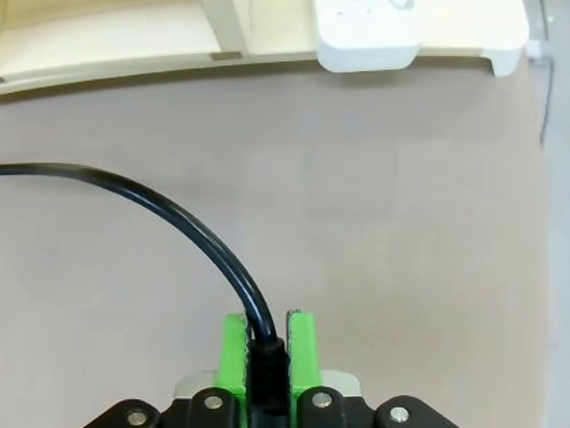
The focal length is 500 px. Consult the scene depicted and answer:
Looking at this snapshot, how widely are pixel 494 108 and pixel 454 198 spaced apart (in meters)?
0.084

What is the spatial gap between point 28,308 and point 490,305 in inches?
14.99

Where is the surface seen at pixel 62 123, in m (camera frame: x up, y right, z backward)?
(0.077, -0.190, -0.389)

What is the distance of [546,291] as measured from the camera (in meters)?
0.360

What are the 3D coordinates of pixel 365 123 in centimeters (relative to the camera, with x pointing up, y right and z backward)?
(7.0, 6.3, -37.7)

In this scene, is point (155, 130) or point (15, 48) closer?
point (15, 48)

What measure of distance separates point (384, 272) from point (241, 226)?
11.5 cm

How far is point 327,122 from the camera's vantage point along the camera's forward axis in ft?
1.241

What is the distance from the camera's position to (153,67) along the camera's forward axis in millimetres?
335

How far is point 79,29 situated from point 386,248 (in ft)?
0.920

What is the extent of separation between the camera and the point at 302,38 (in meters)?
0.330

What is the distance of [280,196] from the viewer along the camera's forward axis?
376 mm

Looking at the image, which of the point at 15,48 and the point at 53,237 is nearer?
the point at 15,48

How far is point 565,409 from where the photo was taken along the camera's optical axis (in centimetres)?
116.1

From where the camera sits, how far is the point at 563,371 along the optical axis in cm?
117.2

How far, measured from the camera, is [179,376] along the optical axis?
368 mm

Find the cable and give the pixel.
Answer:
[161,204]
